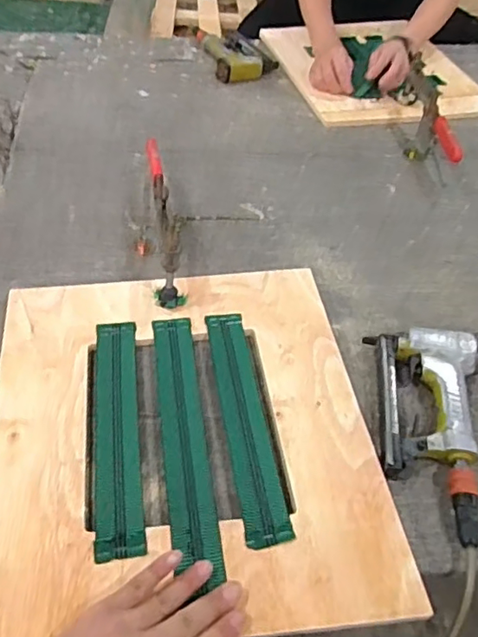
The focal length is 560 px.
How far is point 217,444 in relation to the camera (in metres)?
0.616

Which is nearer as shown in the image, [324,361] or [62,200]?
[324,361]

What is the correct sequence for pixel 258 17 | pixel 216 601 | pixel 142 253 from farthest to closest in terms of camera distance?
pixel 258 17
pixel 142 253
pixel 216 601

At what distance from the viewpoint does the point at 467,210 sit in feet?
3.113

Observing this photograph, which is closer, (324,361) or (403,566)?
(403,566)

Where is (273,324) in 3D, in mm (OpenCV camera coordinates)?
(43, 8, 718)

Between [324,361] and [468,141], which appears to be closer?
[324,361]

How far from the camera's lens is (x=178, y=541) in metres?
0.535

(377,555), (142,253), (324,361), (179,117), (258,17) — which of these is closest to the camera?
(377,555)

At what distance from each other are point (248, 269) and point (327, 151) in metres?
0.365

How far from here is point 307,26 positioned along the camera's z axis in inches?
48.68

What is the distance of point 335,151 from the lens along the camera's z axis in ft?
3.378

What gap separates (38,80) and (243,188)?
525 mm

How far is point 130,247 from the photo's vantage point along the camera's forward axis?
0.811 meters

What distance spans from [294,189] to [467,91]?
1.785ft

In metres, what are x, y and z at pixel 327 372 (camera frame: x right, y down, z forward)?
(0.105, 0.064, 0.677)

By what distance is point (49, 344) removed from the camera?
66.6 cm

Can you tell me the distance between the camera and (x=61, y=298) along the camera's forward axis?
717mm

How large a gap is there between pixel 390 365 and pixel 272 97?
2.286ft

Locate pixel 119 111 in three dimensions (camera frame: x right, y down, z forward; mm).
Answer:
(-228, -397, 1058)

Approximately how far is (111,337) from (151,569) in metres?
0.284

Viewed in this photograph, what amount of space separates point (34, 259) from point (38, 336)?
0.524 ft

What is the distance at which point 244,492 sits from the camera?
57.7 centimetres
